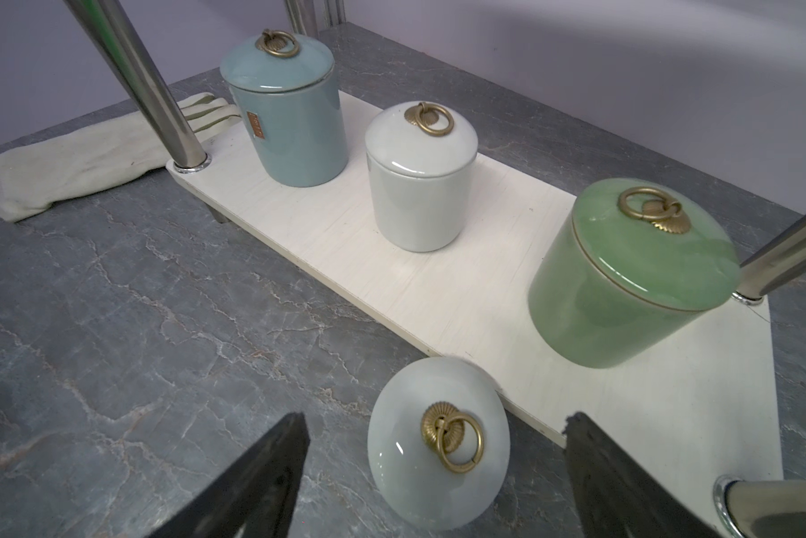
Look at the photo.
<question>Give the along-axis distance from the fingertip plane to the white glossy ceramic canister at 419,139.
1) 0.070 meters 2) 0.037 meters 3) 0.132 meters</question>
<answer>3</answer>
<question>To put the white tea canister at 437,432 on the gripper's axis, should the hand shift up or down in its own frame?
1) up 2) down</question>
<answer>2</answer>
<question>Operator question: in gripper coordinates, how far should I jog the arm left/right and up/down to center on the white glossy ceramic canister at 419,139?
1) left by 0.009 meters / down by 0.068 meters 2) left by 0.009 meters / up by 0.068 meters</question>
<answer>2</answer>
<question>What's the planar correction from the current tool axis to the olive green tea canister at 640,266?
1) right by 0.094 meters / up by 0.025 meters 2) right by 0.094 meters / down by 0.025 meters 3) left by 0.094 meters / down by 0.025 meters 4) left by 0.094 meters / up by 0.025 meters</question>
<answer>1</answer>
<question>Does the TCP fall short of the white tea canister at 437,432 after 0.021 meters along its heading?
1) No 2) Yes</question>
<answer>2</answer>
